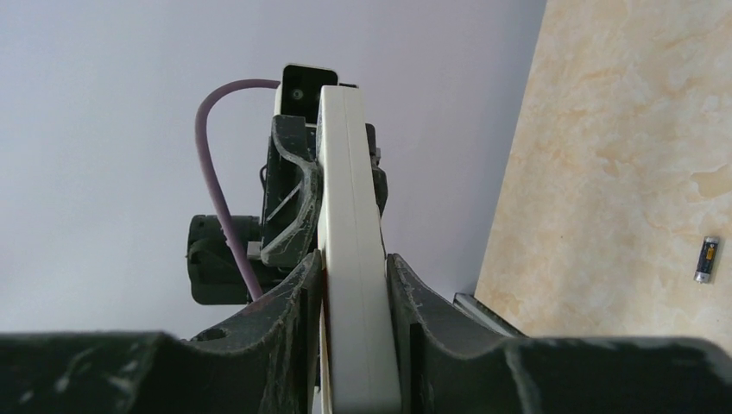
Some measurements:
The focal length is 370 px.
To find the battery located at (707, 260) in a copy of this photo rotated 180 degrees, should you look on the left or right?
left
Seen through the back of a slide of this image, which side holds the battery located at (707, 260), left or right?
left
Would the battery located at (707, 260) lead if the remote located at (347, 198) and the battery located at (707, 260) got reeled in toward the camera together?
no
